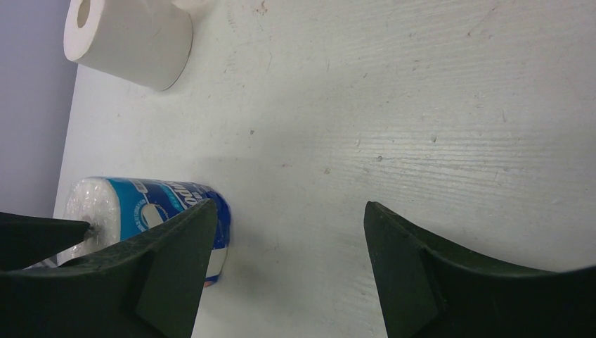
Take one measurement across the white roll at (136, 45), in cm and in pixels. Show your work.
True size: about 13.9 cm
Endpoints: (64, 45), (190, 45)
Size in the image = 190 - 64 = 126 px
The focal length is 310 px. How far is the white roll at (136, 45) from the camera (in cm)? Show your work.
Depth = focal length * true size / size in the image = 310 * 13.9 / 126 = 34.2 cm
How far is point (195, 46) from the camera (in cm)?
37.3
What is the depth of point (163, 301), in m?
0.09
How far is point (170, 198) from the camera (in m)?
0.26
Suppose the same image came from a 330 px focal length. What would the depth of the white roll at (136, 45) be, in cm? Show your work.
Depth = focal length * true size / size in the image = 330 * 13.9 / 126 = 36.4 cm
